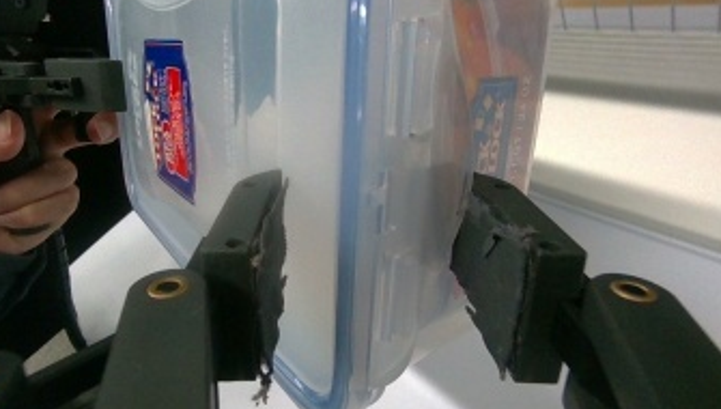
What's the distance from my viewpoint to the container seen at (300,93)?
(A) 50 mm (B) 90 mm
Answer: (B)
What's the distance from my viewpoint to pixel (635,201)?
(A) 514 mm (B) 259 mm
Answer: (B)
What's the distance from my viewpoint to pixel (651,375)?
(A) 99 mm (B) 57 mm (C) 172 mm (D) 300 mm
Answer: (B)
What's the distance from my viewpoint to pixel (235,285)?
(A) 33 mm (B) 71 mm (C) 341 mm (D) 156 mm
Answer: (B)
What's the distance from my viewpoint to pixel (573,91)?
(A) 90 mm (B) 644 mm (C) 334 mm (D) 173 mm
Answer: (C)
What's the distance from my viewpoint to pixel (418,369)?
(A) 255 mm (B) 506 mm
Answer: (A)
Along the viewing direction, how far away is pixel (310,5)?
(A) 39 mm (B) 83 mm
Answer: (B)
